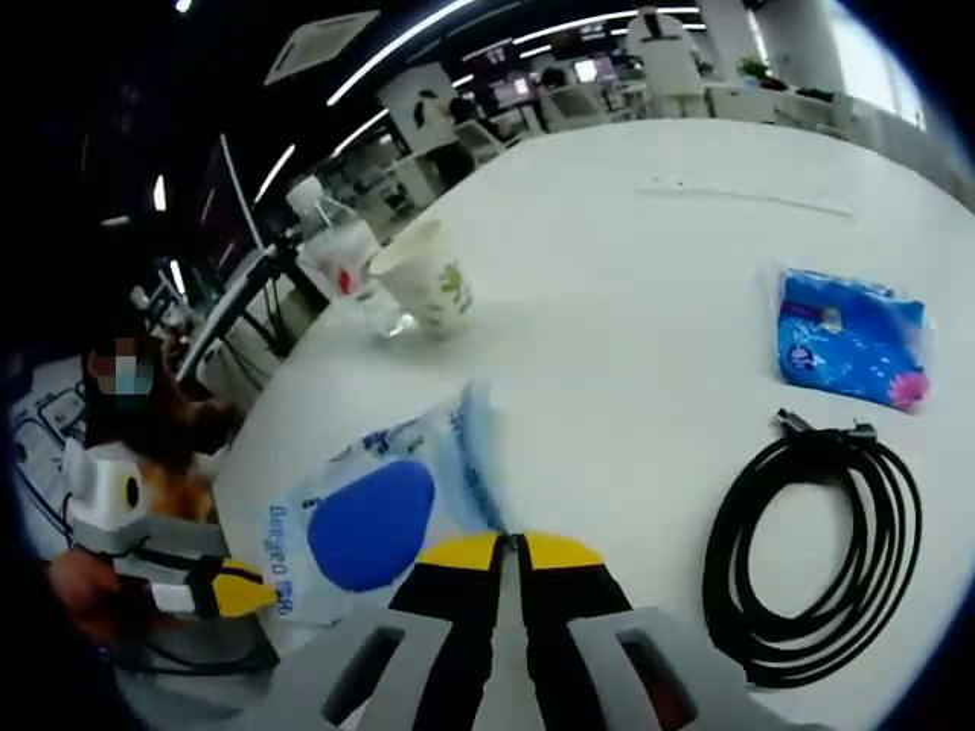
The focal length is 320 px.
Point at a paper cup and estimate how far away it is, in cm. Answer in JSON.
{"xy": [418, 267], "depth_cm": 21.2}
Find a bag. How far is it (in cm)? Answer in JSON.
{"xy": [407, 488], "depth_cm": 17.8}
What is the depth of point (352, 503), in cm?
18.6
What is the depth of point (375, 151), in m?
3.381
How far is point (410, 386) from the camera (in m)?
0.249
